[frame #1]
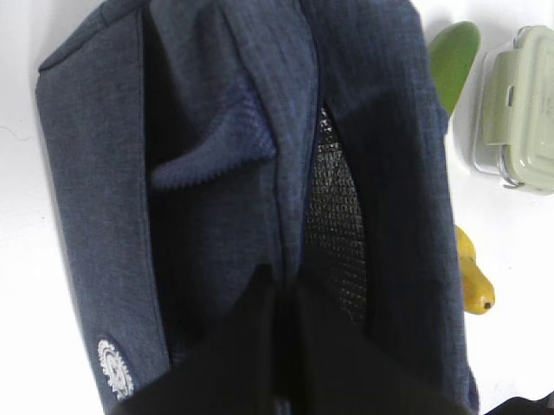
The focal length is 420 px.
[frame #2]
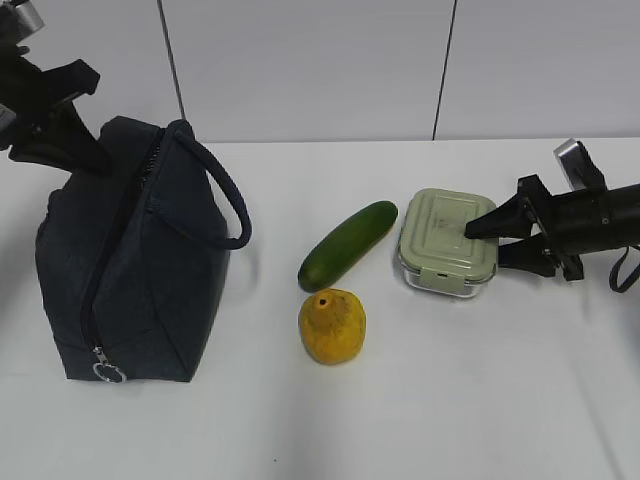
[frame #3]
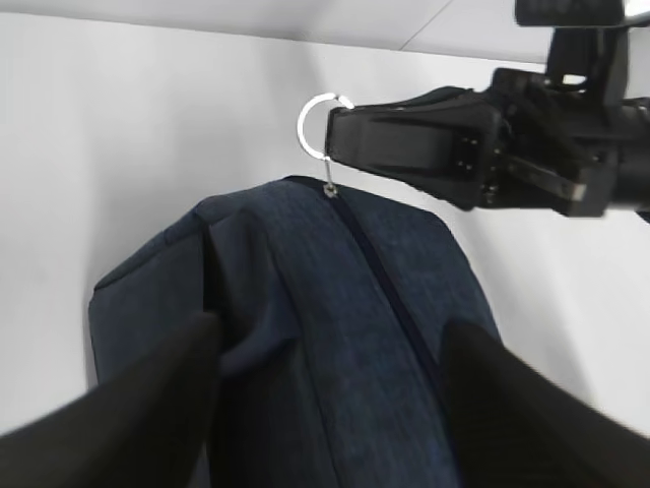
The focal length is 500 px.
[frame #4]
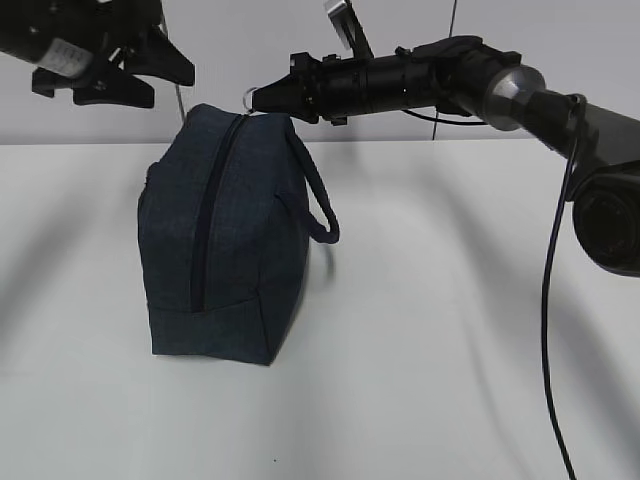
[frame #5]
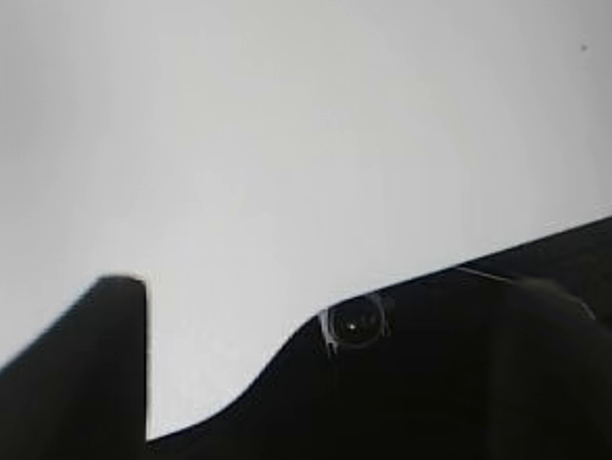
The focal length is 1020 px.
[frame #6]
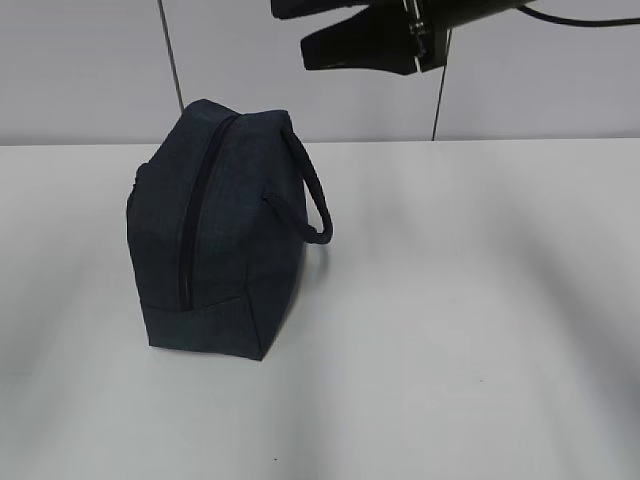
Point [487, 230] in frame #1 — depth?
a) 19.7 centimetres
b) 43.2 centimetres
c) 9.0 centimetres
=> b)
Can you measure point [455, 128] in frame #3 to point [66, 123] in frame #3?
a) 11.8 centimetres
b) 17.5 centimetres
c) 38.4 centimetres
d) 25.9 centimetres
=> d)
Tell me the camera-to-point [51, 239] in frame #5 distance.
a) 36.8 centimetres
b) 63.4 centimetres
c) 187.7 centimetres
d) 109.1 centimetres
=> a)
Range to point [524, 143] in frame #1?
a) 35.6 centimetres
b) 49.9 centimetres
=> a)
